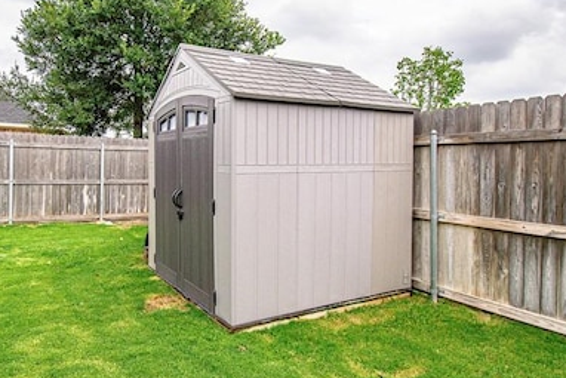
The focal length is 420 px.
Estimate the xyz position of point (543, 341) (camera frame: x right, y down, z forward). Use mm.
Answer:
(2020, 1194, 3649)

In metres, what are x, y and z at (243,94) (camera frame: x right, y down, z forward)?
(-0.34, -0.79, 3.38)

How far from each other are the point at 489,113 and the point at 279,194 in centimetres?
214

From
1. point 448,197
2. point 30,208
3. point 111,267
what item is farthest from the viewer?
point 30,208

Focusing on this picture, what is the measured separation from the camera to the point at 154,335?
11.2 ft

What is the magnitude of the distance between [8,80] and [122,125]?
3834 millimetres

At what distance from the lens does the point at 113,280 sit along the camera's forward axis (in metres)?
4.88

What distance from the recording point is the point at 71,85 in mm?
11899

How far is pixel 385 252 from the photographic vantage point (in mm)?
4577

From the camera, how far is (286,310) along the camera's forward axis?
12.6 ft

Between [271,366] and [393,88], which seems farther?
[393,88]

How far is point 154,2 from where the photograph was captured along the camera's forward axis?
38.5ft

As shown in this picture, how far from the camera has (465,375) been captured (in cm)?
302

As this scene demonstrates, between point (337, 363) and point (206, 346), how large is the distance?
3.23ft

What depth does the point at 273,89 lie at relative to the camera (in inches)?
145

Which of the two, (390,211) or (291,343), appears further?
(390,211)

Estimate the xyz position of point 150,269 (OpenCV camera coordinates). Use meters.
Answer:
(-1.80, 1.07, 5.46)

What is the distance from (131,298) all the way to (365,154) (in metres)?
2.85

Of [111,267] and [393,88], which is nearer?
[111,267]

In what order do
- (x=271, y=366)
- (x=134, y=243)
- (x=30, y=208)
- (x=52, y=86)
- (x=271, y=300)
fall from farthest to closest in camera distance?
(x=52, y=86)
(x=30, y=208)
(x=134, y=243)
(x=271, y=300)
(x=271, y=366)

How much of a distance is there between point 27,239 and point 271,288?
5409 mm

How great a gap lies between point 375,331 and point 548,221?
1.69m

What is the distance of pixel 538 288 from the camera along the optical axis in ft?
12.7
